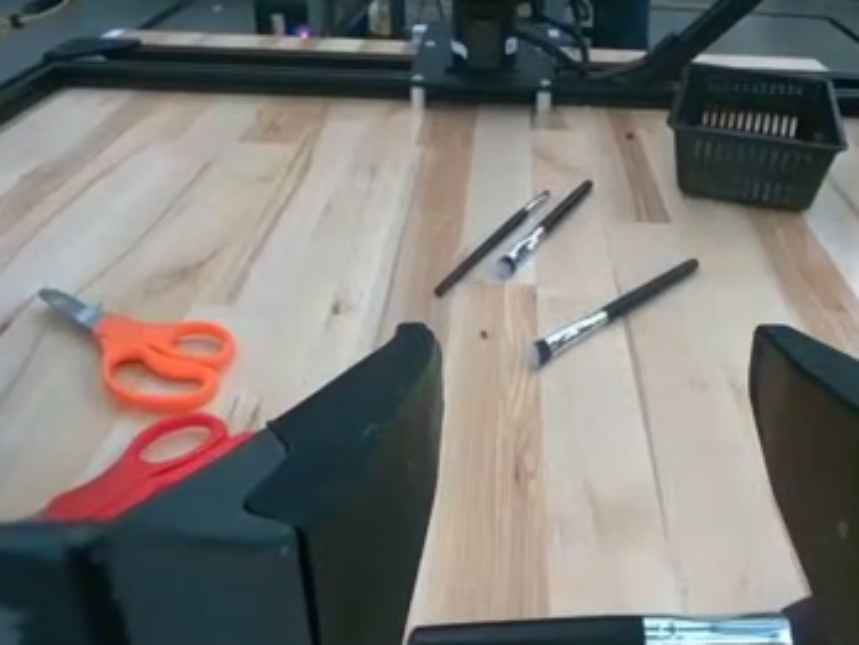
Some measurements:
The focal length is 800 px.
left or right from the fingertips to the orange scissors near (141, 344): left
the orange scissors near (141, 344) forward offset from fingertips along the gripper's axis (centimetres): 22.8
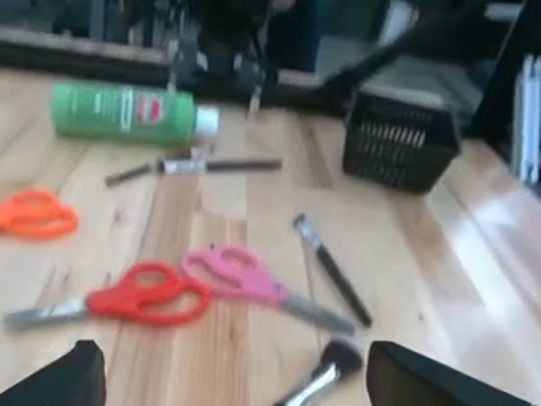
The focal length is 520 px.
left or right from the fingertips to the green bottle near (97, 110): left
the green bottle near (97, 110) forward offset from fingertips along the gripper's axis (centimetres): 41.8
